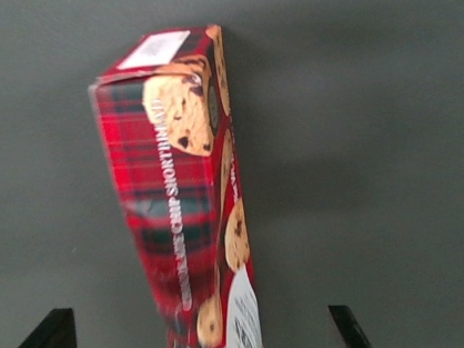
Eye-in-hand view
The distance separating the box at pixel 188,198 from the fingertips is 4.3cm.
